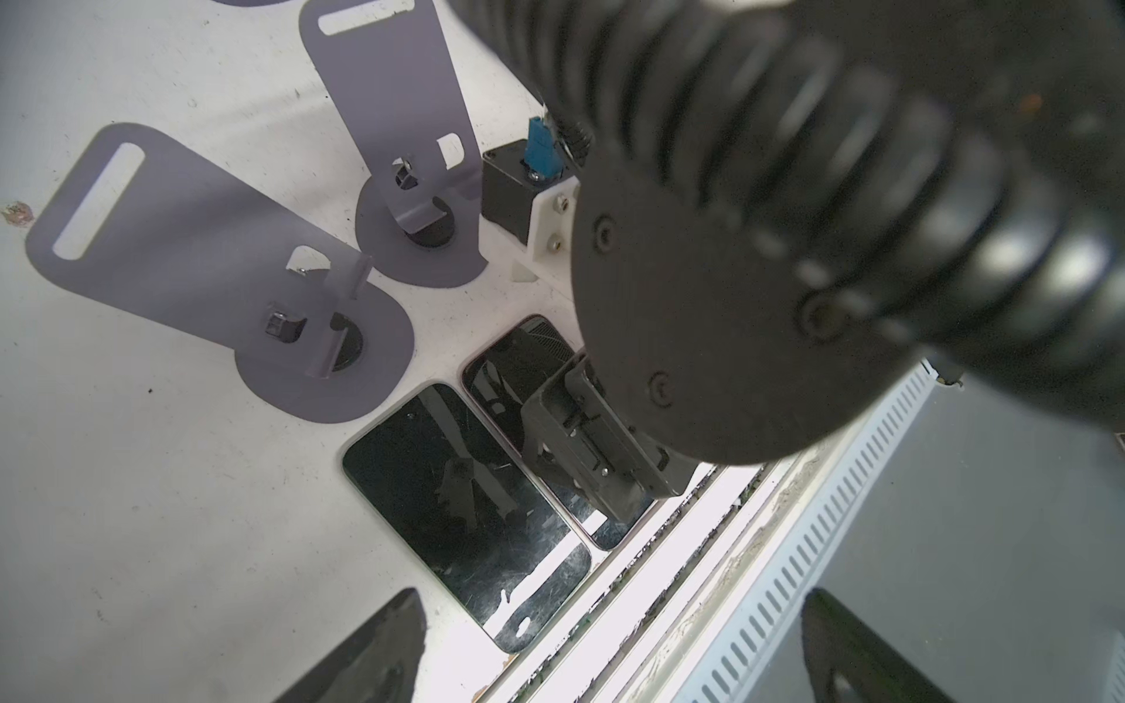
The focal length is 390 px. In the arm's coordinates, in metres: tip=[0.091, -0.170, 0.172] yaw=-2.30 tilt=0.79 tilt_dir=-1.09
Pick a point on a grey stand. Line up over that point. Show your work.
Grey stand: at (384, 64)
Spot straight below the gripper: (509, 533)
Offset right in the picture: about -0.076 m
Offset up in the picture: about 0.192 m
Picture right, in the arm's axes = (cos(yaw), sin(yaw)) = (cos(-2.30), sin(-2.30)) = (-0.666, -0.746)
Picture up, in the arm's axes = (-sin(yaw), cos(yaw)) = (0.746, -0.666)
Move = offset right * picture right + offset up * picture up = -0.076 * (-0.666, -0.746) + 0.192 * (0.746, -0.666) = (0.194, -0.071) m
Target = tip + move = (0.091, -0.170) + (0.194, -0.071) = (0.285, -0.241) m
Distance to move = sqrt(0.194^2 + (-0.071)^2) = 0.207 m
Already lined up (within 0.02 m)? 0.207 >= 0.02, so no
